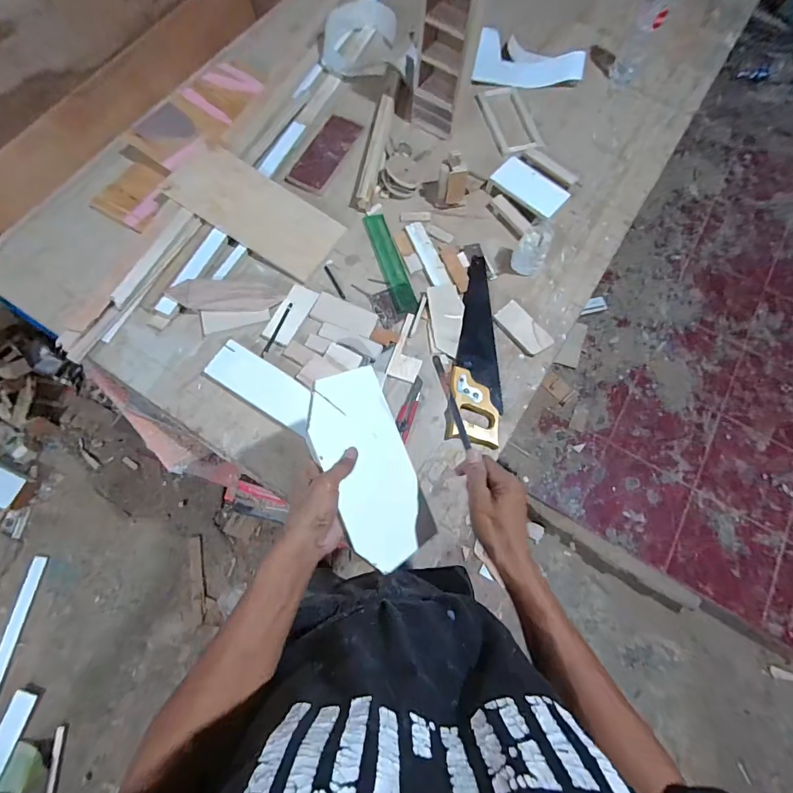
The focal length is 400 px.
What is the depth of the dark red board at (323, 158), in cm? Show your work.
Opposite edges: (349, 120), (299, 187)
Real size ≈ 19.7 cm
Size in the image = √((349 - 299)² + (187 - 120)²) = 84 px
Depth = focal length · real size / size in the image = 400 · 19.7 / 84 = 93.8 cm
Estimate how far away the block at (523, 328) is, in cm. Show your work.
Opposite edges: (501, 308), (544, 350)
Real size ≈ 12.4 cm
Size in the image = √((544 - 501)² + (350 - 308)²) = 60 px
Depth = focal length · real size / size in the image = 400 · 12.4 / 60 = 82.7 cm
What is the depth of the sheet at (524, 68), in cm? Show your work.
Opposite edges: (476, 54), (582, 79)
Real size ≈ 28.7 cm
Size in the image = √((582 - 476)² + (79 - 54)²) = 109 px
Depth = focal length · real size / size in the image = 400 · 28.7 / 109 = 105.3 cm
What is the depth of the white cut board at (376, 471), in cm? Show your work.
Opposite edges: (328, 376), (404, 561)
Real size ≈ 25.3 cm
Size in the image = √((404 - 328)² + (561 - 376)²) = 200 px
Depth = focal length · real size / size in the image = 400 · 25.3 / 200 = 50.6 cm
